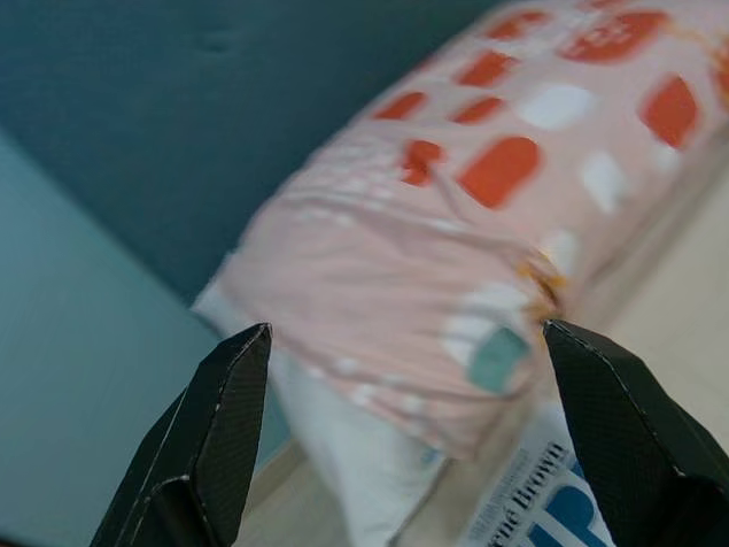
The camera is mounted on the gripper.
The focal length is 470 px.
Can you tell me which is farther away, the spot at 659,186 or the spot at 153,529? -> The spot at 659,186.
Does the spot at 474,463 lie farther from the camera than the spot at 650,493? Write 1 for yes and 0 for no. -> 1
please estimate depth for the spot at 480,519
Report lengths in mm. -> 298 mm.
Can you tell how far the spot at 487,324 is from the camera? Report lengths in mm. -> 298 mm.
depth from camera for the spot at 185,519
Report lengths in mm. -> 68 mm.
